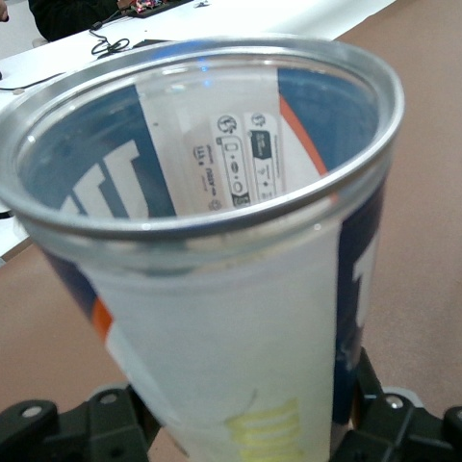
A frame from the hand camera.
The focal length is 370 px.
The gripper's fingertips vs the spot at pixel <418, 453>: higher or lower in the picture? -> Higher.
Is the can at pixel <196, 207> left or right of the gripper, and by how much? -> Left: 1.0 inches.
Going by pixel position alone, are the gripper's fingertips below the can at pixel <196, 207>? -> Yes.
